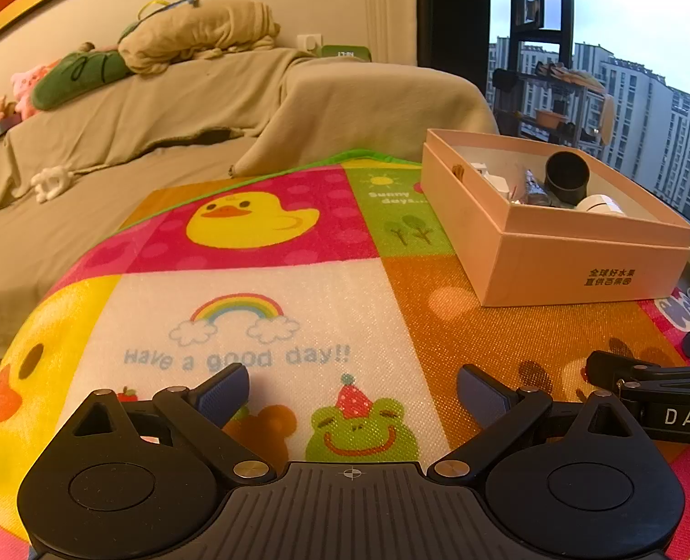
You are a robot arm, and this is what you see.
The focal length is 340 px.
Compare the depth of pixel [89, 277] and pixel [487, 195]. Which is farther?
[A] pixel [487, 195]
[B] pixel [89, 277]
Answer:
B
For this photo, is pixel [380, 115] or pixel [214, 34] closer to the camera?
[A] pixel [380, 115]
[B] pixel [214, 34]
Answer:
A
Is pixel [181, 48] farther from the camera than pixel [538, 360], or is it the other way around?
[A] pixel [538, 360]
[B] pixel [181, 48]
Answer:
B
Is pixel [347, 426] more than 6 centimeters from where the picture was taken?
[A] Yes
[B] No
Answer:
A
how far is pixel [347, 426] from pixel [538, 360] in real life
[A] 22.0 centimeters
[B] 45.2 centimeters
[C] 10.7 centimeters
Answer:
C
